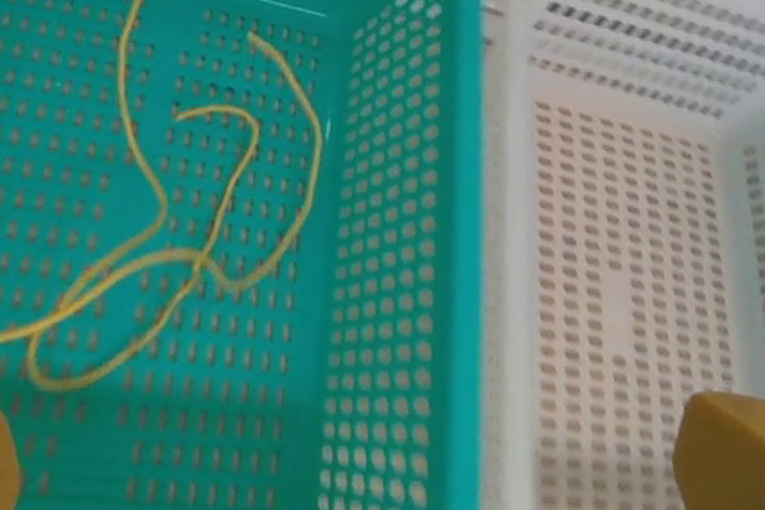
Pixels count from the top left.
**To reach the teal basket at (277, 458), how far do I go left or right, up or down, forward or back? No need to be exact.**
28 mm to the left, 190 mm down, 165 mm forward

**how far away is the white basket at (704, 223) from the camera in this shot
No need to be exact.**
452 mm

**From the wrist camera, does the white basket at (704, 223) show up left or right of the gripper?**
Right

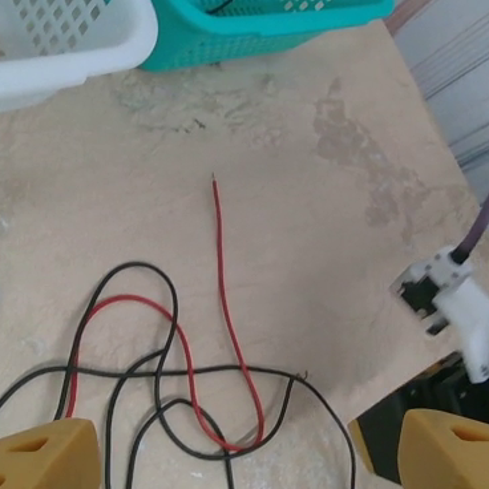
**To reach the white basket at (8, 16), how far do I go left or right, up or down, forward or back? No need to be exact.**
163 mm to the left, 59 mm up, 316 mm forward

